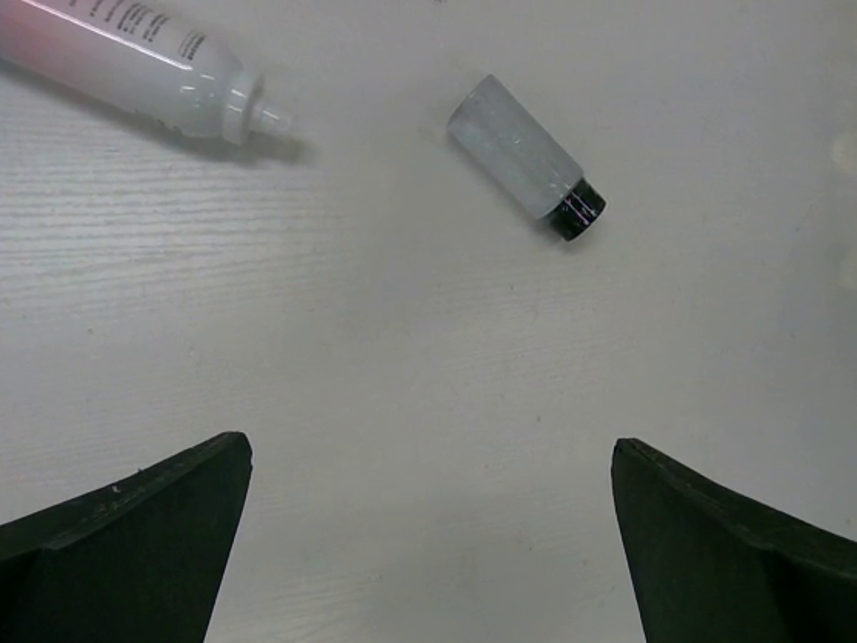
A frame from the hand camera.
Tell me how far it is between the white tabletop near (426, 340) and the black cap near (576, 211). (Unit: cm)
10.3 centimetres
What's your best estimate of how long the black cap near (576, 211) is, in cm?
2.9 centimetres
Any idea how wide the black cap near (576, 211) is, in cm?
2.0 centimetres
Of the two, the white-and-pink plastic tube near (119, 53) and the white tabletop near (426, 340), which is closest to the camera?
The white-and-pink plastic tube
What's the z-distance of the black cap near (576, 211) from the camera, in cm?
31.4 centimetres
